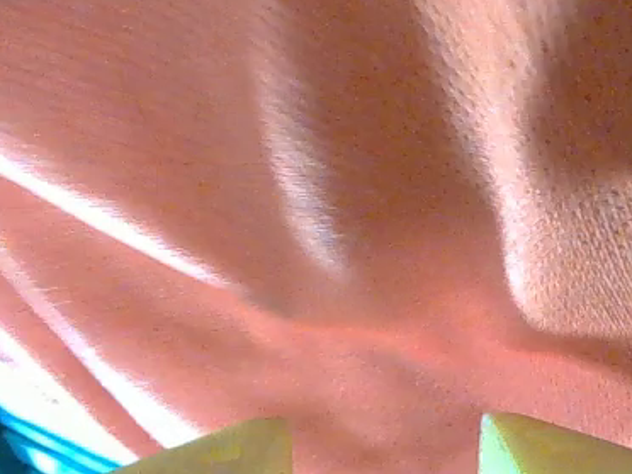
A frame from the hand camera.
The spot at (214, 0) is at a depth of 9.2 centimetres.
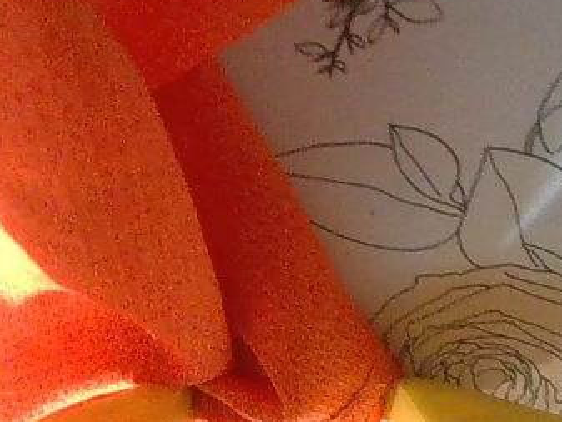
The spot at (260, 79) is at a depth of 7.1 centimetres.
